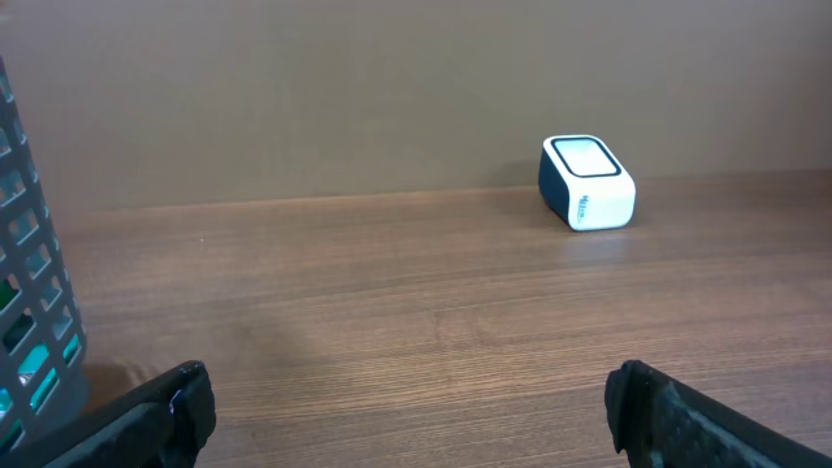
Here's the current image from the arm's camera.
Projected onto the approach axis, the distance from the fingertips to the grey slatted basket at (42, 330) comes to 5.2 in.
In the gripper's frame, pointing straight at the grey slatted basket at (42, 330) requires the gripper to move down.
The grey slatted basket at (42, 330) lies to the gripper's left.
